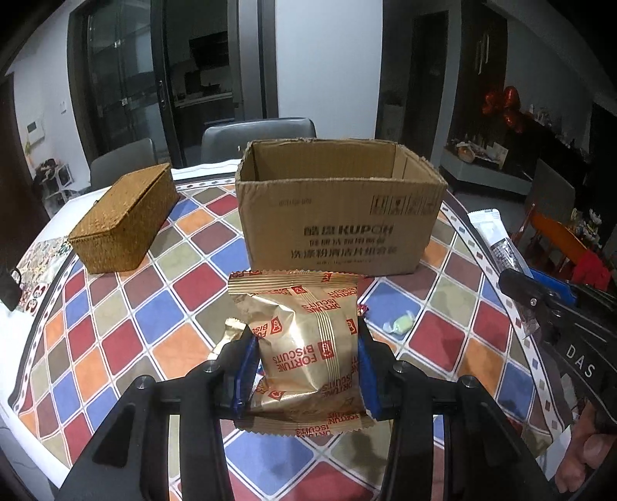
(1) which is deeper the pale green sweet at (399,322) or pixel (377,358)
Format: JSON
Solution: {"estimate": "pale green sweet at (399,322)"}
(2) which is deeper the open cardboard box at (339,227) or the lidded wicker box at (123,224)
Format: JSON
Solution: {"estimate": "lidded wicker box"}
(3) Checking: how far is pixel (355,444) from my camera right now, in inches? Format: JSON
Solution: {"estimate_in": 6.9}
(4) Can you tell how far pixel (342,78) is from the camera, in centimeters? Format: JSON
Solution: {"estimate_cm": 102.5}
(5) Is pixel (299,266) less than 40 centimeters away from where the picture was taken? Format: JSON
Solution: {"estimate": true}
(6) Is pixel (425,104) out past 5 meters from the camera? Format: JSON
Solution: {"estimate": false}
